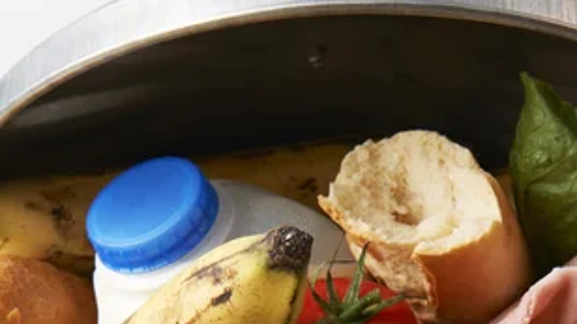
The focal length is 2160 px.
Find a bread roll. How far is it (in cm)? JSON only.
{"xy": [431, 229], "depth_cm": 66.3}
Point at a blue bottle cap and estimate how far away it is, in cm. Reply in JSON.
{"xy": [152, 214], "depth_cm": 68.2}
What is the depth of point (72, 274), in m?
0.748
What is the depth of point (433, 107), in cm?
74.1
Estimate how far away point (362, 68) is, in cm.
71.6
